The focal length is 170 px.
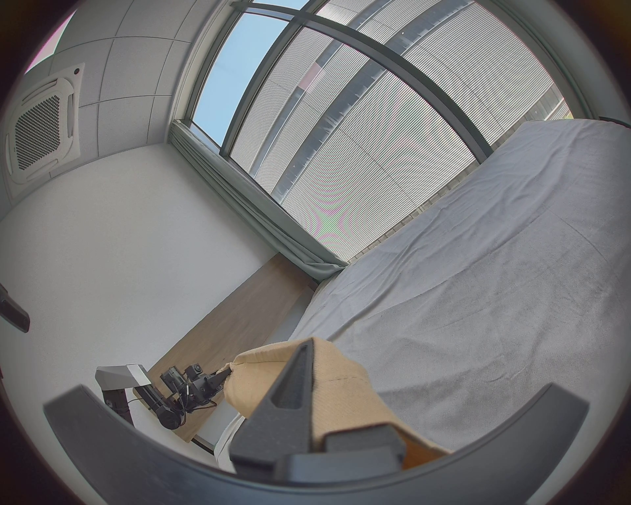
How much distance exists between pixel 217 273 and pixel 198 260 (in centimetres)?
17.0

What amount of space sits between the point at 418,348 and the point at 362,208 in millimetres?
1029

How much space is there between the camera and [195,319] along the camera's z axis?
0.868 metres

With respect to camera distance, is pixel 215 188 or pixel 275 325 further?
pixel 215 188

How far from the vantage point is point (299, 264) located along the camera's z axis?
141.7 cm

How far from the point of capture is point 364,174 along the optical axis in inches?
42.70

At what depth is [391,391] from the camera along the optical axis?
0.284m

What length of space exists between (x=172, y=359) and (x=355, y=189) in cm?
155.4

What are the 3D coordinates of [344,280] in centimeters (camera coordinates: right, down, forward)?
(20.0, 19.1, 112.8)

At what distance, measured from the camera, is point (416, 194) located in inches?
39.60

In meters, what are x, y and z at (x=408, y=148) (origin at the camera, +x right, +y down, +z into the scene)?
(0.597, -0.666, 0.902)

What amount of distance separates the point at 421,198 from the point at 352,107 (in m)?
0.764

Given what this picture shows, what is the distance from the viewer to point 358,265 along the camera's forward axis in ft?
3.760

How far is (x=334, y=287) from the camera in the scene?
1.179 metres

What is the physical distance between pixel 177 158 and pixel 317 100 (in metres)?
1.692

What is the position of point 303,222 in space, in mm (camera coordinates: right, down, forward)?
(-103, -254, 1425)

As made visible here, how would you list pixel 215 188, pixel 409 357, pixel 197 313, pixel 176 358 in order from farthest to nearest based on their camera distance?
pixel 215 188
pixel 197 313
pixel 176 358
pixel 409 357

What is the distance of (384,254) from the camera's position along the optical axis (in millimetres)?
935

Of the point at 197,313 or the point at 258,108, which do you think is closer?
the point at 197,313

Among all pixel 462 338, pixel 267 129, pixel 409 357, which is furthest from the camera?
pixel 267 129

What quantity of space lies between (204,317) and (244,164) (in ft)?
4.433

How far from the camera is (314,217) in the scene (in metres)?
1.371

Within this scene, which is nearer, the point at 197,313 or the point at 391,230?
the point at 197,313
